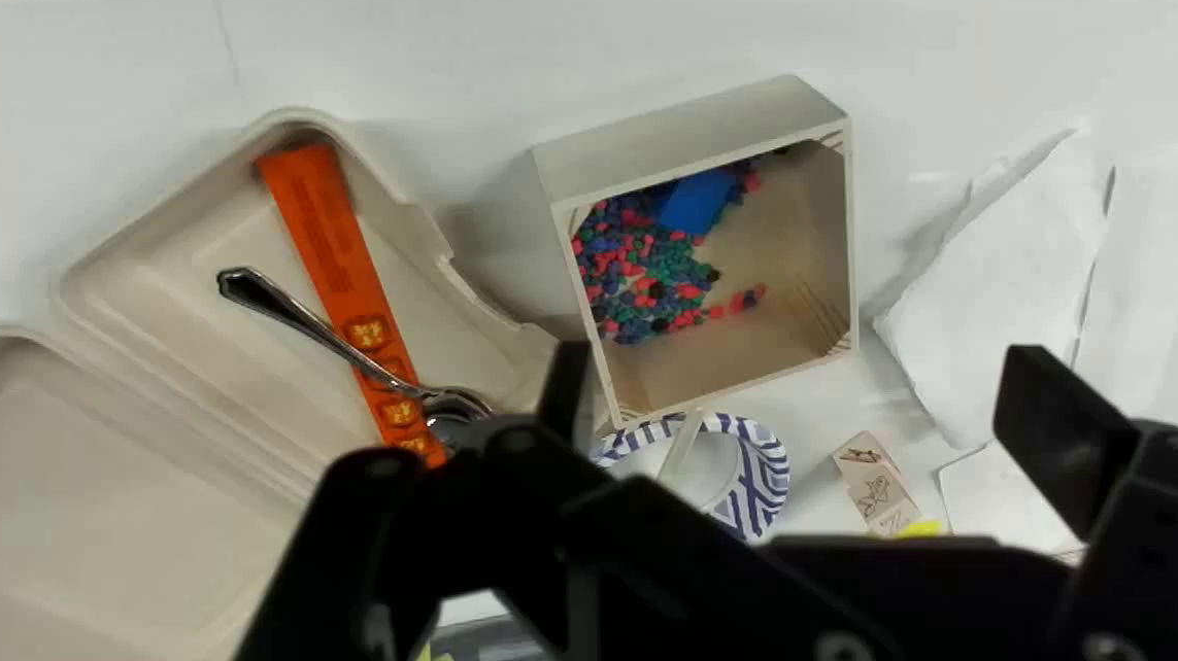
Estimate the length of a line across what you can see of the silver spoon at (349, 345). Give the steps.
Real size ≈ 14.1 cm
Edge pixels: (234, 268), (466, 424)
Size in the image = √((466 - 234)² + (424 - 268)²) = 280 px
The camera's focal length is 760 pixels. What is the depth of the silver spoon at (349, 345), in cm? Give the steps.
Distance from the camera = focal length × real size / size in the image = 760 × 14.1 / 280 = 38.3 cm
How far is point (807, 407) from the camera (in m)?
0.504
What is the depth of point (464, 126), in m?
0.341
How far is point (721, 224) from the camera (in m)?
0.400
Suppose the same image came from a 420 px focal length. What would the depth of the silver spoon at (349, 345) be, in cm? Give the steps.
Distance from the camera = focal length × real size / size in the image = 420 × 14.1 / 280 = 21.1 cm
